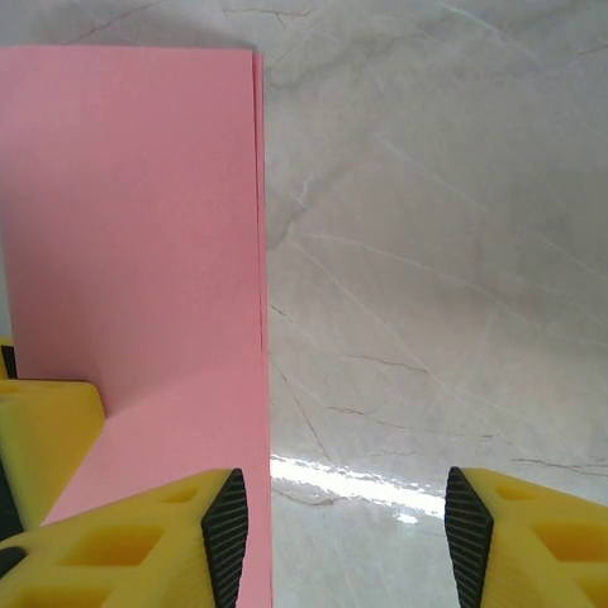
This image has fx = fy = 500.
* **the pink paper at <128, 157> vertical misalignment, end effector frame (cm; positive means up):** 5
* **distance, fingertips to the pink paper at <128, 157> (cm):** 12
